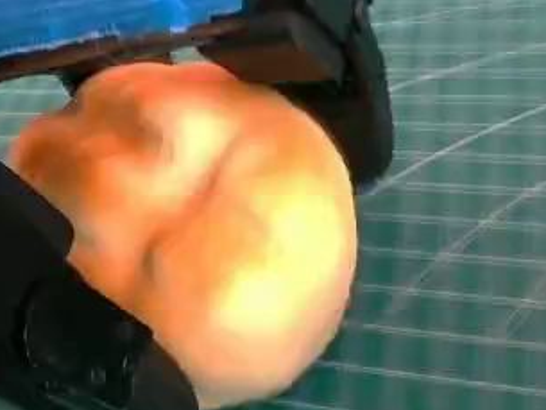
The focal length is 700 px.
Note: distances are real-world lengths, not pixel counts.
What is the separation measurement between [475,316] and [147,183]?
0.261ft

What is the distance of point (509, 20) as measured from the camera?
0.205 metres

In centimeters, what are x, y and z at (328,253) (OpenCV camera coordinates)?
(1.0, 0.9, 12.9)

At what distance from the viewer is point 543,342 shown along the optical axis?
0.153m

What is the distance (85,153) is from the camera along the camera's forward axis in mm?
129

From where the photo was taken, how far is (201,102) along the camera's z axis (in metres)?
0.130

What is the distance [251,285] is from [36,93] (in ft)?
0.471

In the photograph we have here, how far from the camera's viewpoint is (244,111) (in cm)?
13.1

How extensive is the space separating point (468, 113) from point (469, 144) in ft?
0.033

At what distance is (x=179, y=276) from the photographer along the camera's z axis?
0.404ft

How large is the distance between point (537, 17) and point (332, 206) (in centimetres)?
11.3

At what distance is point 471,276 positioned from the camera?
0.539 ft

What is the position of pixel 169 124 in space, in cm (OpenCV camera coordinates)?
(-1.9, -1.5, 12.8)

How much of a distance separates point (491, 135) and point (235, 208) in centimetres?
8.9

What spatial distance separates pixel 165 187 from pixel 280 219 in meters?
0.022

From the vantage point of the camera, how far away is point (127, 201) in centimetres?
12.7

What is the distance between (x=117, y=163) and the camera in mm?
128

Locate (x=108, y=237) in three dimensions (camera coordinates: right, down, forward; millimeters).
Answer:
(-30, 6, 126)
